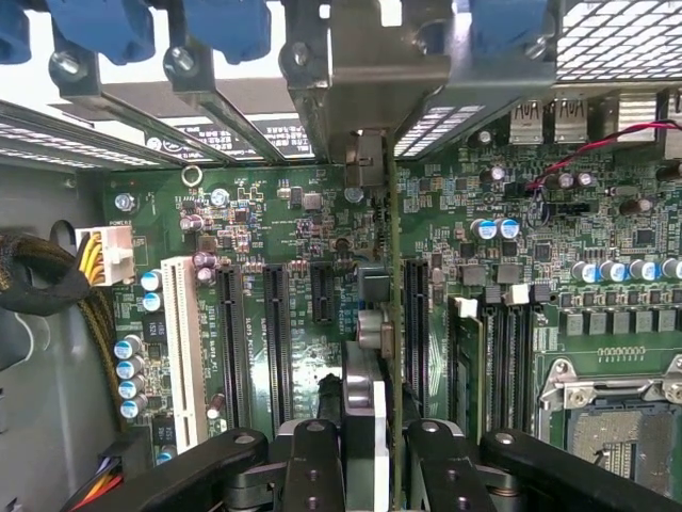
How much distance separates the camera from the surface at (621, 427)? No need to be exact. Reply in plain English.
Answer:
It's about 0.19 m away.
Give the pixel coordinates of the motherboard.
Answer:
(310, 212)
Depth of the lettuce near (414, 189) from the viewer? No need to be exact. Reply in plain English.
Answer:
This photo doesn't show any lettuce.
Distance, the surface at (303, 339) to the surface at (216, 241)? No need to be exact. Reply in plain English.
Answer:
Close to 0.06 m.
